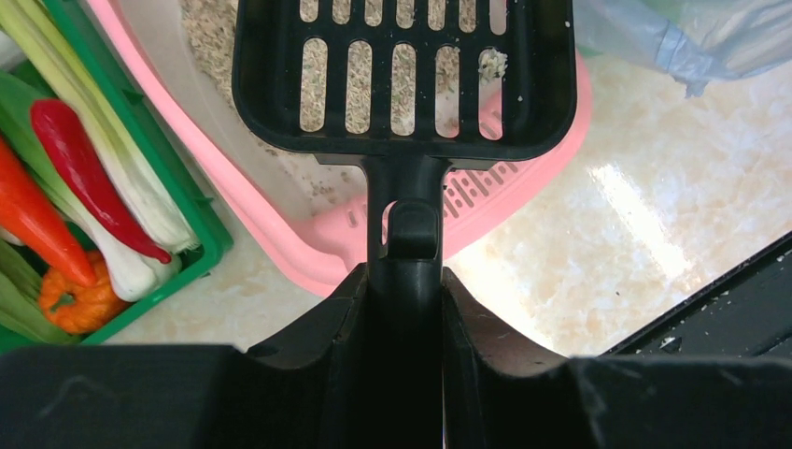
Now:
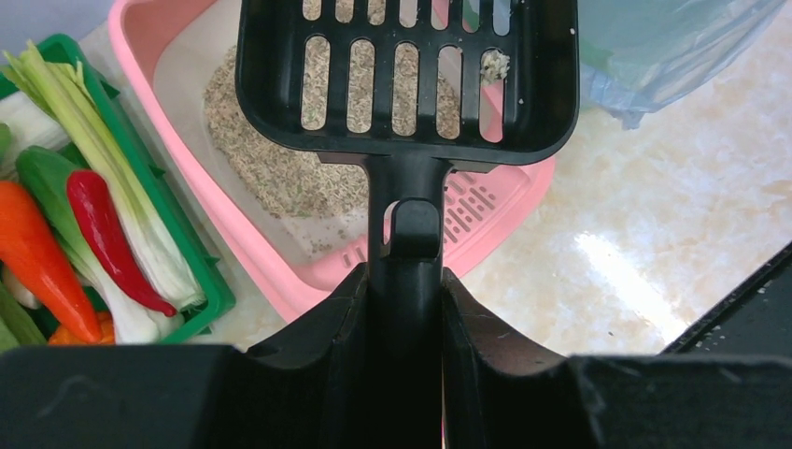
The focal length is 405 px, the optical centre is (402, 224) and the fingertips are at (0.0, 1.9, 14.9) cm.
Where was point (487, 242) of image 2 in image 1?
[506, 207]
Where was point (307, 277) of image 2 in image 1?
[308, 235]
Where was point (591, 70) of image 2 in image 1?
[664, 24]
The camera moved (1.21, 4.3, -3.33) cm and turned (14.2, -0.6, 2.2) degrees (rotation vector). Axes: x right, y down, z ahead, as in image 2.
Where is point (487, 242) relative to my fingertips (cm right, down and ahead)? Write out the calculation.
In image 1: (506, 207)
Lens distortion: small
Corrected for the turn = (506, 207) rotated by (-14.2, 0.6, -2.2) degrees = (514, 304)
Parallax in y = 304 - 242 = 62 px
Pixels from centre = 304 - 224 = 80 px
Depth = (focal length * move down - pixels from centre * move ahead) / parallax = (405 * 4.3 - 80 * (-3.33)) / 62 = (1741.5 - (-266.4)) / 62 = 2007.9 / 62 = 32.4 cm
Right of the camera = (x - centre x) * depth / focal length = (487 - 402) * 32.4 / 405 = 6.8 cm
Down from the camera = (y - centre y) * depth / focal length = (242 - 224) * 32.4 / 405 = 1.4 cm
Offset = (right, down, depth) - fingertips = (6.8, 1.4, 32.4) - (0.0, 1.9, 14.9) = (6.8, -0.5, 17.5) cm
Between the fingers? no
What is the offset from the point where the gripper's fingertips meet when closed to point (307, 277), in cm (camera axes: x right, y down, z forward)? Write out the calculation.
In image 1: (308, 235)
Lens distortion: small
Corrected for the turn = (308, 235) rotated by (-14.2, 0.6, -2.2) degrees = (311, 342)
Parallax in y = 342 - 277 = 65 px
Pixels from centre = 342 - 224 = 118 px
Depth = (focal length * move down - pixels from centre * move ahead) / parallax = (405 * 4.3 - 118 * (-3.33)) / 65 = (1741.5 - (-392.94)) / 65 = 2134.44 / 65 = 32.8 cm
Right of the camera = (x - centre x) * depth / focal length = (307 - 402) * 32.8 / 405 = -7.7 cm
Down from the camera = (y - centre y) * depth / focal length = (277 - 224) * 32.8 / 405 = 4.3 cm
Offset = (right, down, depth) - fingertips = (-7.7, 4.3, 32.8) - (0.0, 1.9, 14.9) = (-7.7, 2.4, 17.9) cm
Between the fingers? no
